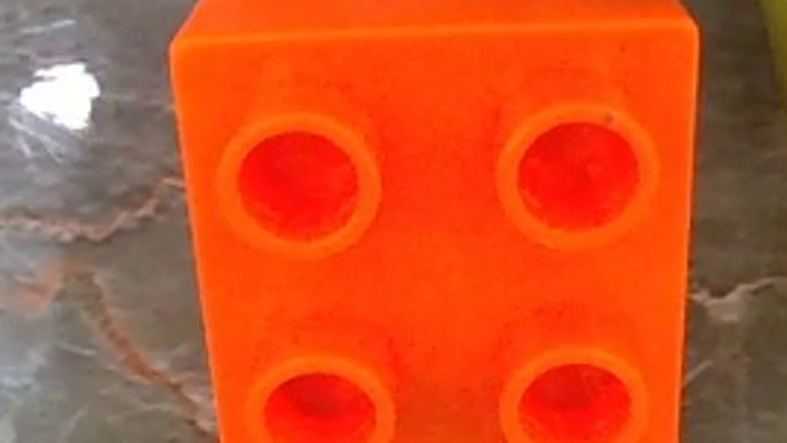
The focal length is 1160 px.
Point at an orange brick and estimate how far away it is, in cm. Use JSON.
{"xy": [441, 177], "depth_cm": 7.1}
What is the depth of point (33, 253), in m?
0.08
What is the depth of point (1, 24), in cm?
7.7
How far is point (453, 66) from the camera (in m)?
0.07
